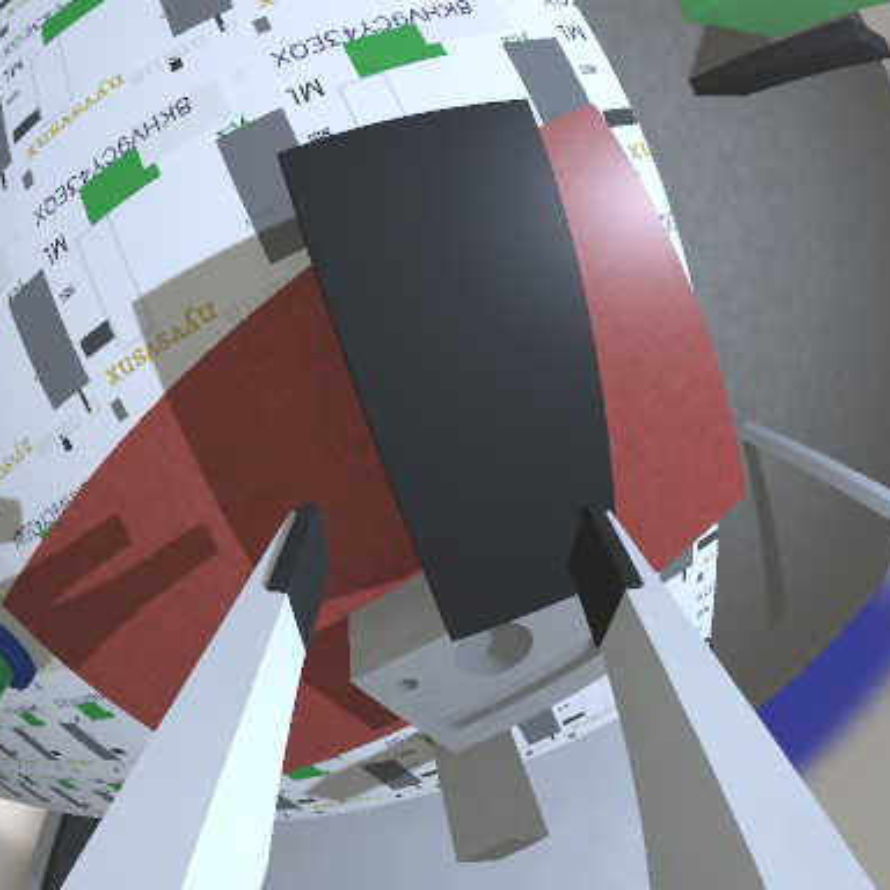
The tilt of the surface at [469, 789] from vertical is 0°.
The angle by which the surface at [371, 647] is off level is 90°.
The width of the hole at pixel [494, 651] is 5 centimetres.
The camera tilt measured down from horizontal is 67°.
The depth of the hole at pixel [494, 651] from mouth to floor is 2 centimetres.
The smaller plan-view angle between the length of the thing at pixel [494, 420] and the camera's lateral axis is 74°.
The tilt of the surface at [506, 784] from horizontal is 90°.
